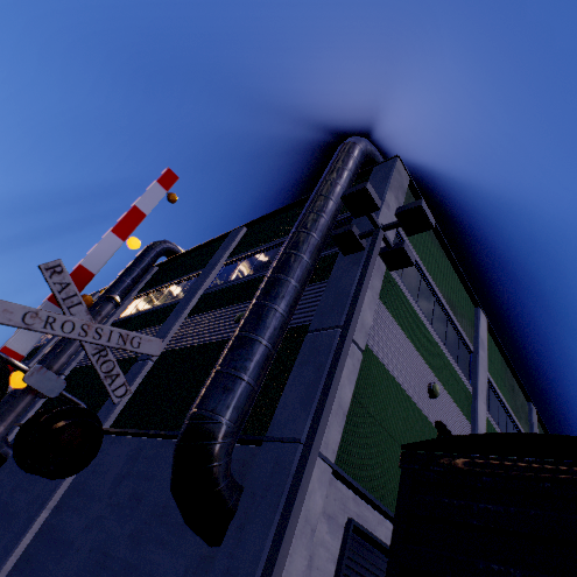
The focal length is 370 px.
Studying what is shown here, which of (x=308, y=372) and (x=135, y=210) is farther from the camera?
(x=308, y=372)

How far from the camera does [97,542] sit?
8393mm

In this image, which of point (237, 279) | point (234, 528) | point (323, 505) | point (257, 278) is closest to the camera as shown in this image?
point (234, 528)

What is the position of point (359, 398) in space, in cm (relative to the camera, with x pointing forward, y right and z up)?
(825, 159, -241)

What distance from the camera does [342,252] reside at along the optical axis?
9458 millimetres

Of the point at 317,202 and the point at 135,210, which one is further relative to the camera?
the point at 317,202

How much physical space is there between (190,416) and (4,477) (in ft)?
39.9

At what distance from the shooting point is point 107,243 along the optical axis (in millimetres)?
5509

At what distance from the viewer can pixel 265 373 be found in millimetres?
7401

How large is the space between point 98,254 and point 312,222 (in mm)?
5602

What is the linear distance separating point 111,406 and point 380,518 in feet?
28.8

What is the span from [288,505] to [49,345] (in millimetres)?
25513

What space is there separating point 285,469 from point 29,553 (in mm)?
7809

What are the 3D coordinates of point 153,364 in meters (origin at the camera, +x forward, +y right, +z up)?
(13.24, -4.55, -2.56)

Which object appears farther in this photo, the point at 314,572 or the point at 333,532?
the point at 333,532

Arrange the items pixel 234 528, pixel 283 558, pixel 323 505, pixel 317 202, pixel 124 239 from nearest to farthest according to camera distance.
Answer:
pixel 283 558
pixel 124 239
pixel 234 528
pixel 323 505
pixel 317 202

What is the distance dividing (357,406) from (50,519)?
847cm

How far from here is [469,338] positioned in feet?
48.1

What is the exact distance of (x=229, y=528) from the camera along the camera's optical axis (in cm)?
617

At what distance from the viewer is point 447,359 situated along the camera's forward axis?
12.5 meters

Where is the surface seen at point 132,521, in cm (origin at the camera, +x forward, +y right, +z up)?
(815, -316, -477)

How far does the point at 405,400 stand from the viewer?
9734mm

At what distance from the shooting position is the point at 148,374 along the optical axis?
42.2 feet
